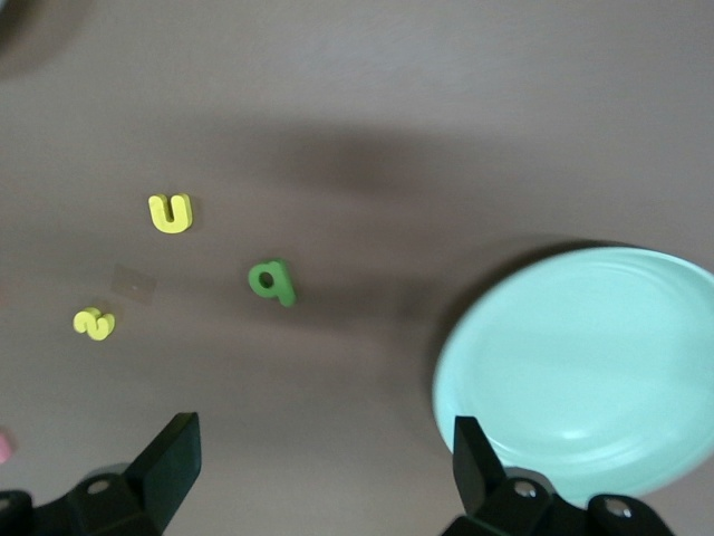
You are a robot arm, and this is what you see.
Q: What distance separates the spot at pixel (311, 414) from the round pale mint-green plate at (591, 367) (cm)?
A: 20.2
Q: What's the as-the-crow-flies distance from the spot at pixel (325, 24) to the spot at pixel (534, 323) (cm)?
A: 22.0
